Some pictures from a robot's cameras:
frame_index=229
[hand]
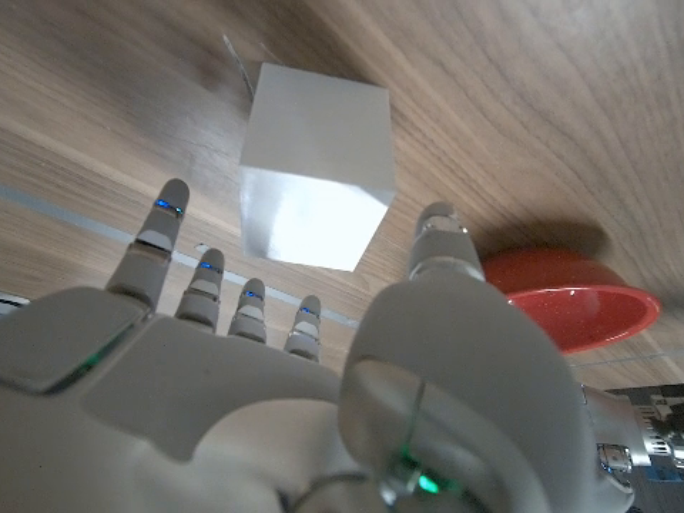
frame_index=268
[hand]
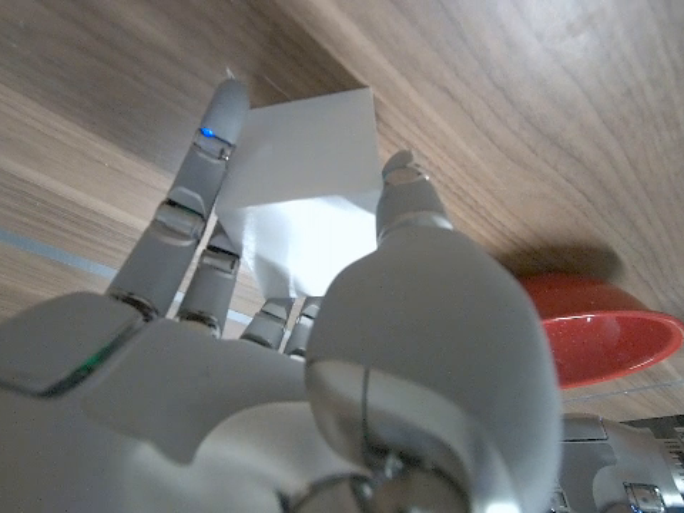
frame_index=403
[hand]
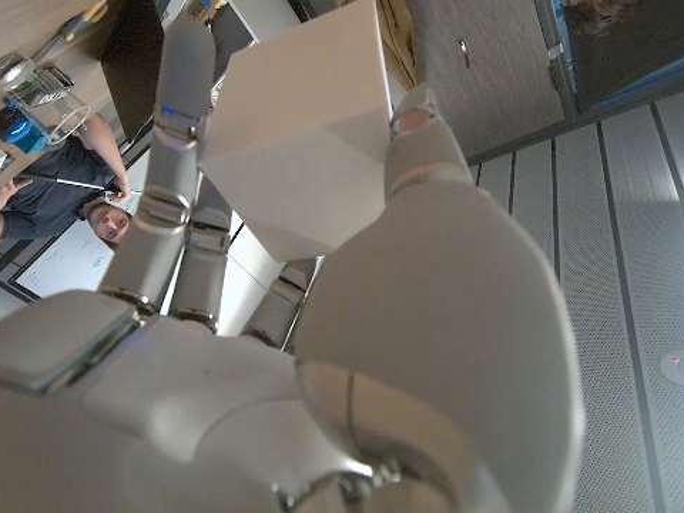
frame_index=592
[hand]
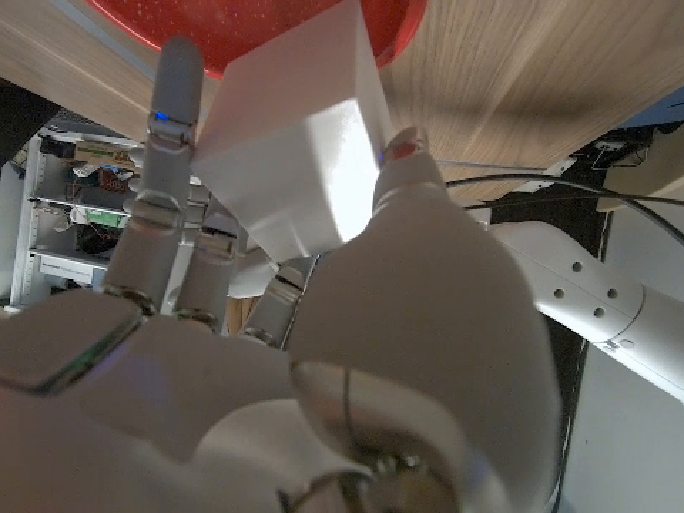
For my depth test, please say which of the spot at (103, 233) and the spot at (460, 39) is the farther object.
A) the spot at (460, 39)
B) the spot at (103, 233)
B)
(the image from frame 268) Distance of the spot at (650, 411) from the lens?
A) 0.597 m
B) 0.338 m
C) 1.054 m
A)
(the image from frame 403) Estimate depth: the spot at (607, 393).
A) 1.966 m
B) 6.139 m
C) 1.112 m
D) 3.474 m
C)
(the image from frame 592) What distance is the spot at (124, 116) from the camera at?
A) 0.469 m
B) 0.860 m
A)
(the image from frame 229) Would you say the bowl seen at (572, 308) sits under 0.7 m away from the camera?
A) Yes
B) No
A)
